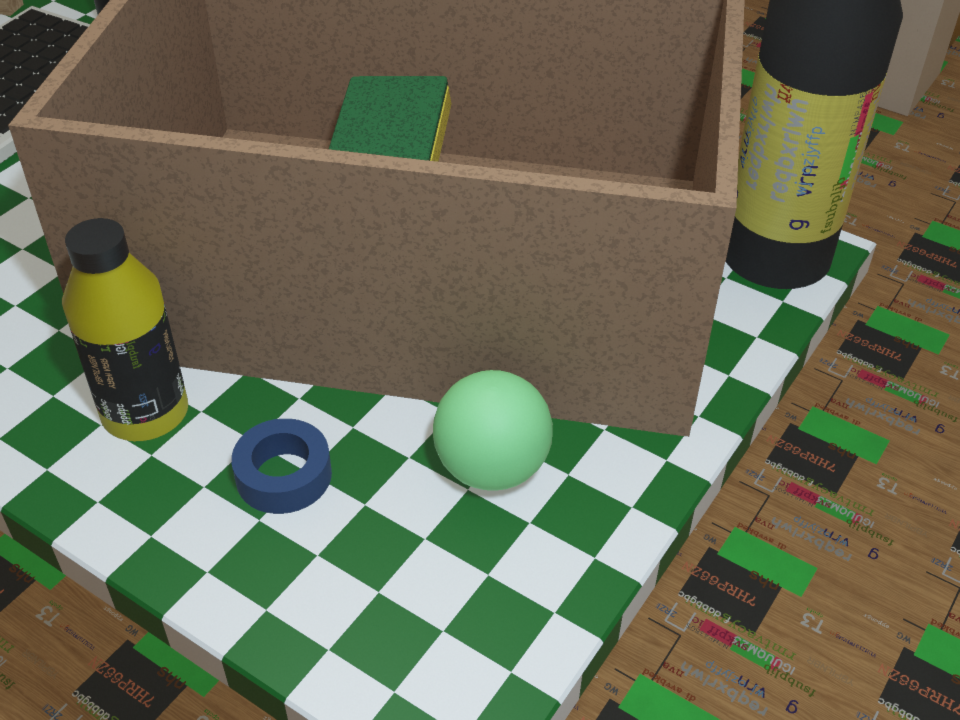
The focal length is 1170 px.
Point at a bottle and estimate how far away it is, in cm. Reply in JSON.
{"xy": [122, 334], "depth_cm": 62.9}
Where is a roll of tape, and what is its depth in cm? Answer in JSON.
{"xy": [286, 487], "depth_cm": 64.0}
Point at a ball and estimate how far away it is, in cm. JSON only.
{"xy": [492, 430], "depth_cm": 61.8}
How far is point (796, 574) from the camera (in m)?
1.48
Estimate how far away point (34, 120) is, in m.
0.62
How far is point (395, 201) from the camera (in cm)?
60.8
